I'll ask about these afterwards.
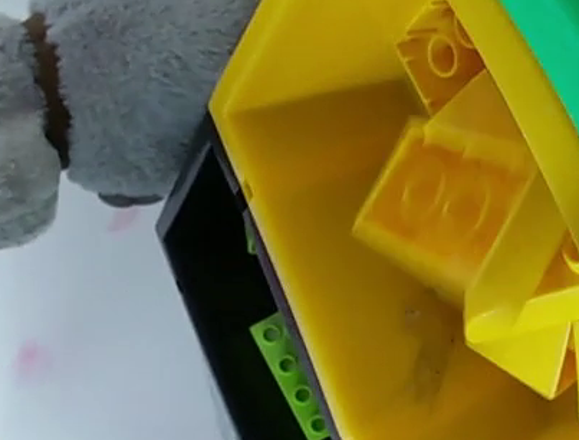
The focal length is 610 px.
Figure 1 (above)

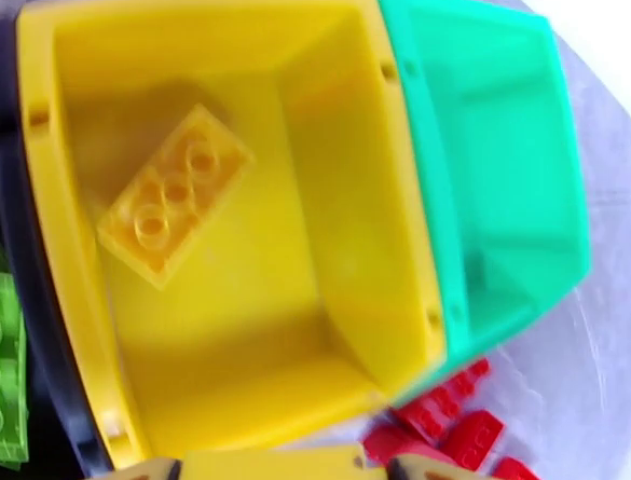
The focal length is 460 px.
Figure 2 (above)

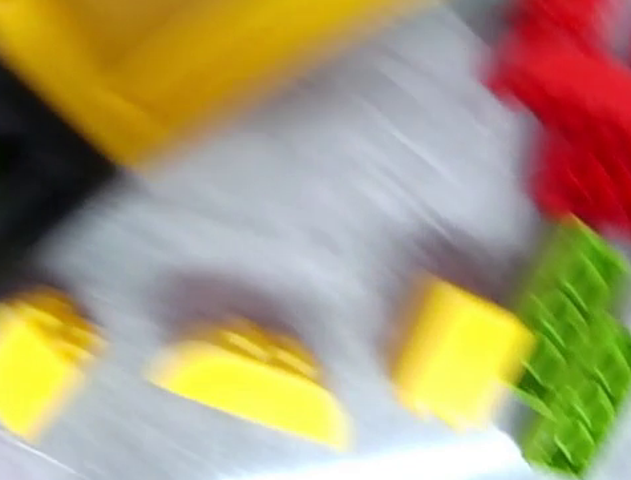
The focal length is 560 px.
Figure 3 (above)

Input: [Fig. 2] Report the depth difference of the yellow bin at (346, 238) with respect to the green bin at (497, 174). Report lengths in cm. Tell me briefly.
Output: Looks like -6.3 centimeters.
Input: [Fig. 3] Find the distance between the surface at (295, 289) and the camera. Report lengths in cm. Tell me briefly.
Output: Maybe 19.9 centimeters.
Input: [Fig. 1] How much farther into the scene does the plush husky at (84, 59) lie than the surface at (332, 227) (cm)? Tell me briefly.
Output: Approximately 3.8 centimeters.
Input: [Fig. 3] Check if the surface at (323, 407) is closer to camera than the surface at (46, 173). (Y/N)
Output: N
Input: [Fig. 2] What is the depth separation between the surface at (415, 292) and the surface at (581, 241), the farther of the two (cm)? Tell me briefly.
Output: My estimate is 5.5 centimeters.
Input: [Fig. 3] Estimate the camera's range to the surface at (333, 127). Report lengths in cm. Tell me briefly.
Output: It's about 19.5 centimeters away.
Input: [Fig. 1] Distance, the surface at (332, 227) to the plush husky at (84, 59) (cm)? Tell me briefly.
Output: Roughly 12.4 centimeters.
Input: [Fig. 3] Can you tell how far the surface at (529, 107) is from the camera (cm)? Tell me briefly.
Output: Somewhere near 19.1 centimeters.
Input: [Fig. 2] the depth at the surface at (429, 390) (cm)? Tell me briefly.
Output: Roughly 24.3 centimeters.
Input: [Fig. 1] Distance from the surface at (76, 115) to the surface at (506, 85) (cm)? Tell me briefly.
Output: That's roughly 19.4 centimeters.
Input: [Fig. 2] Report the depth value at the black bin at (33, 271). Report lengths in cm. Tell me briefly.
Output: The black bin at (33, 271) sits about 10.0 centimeters away.
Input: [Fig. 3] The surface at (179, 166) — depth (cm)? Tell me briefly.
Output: The surface at (179, 166) sits about 19.2 centimeters away.
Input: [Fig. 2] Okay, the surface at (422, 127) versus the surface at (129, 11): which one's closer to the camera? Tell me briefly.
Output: The surface at (129, 11) is nearer the lens.
